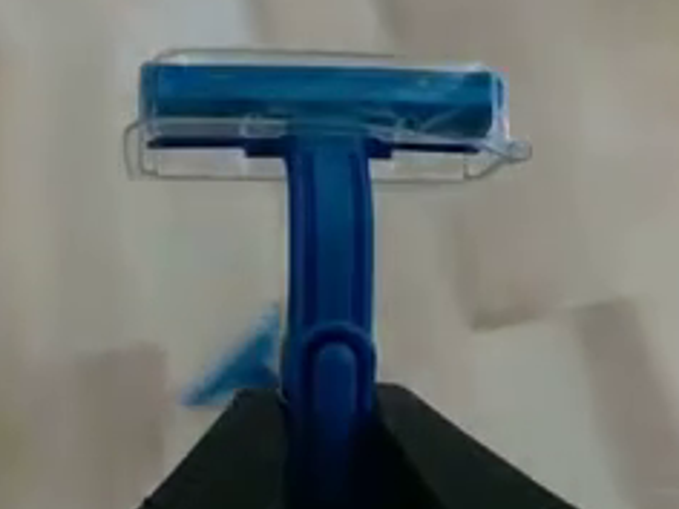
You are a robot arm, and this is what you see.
estimated depth of the blue razor @ [329, 199] (cm): 10.4
point [58, 418] observed depth (cm): 26.8
closer to viewer point [510, 429] vs point [386, 145]: point [386, 145]
farther item, point [395, 136] vs point [407, 369]: point [407, 369]
Distance (the blue razor @ [329, 199], point [58, 418]) (cm): 19.1
point [386, 145] to point [510, 429] straight line (cm): 15.5
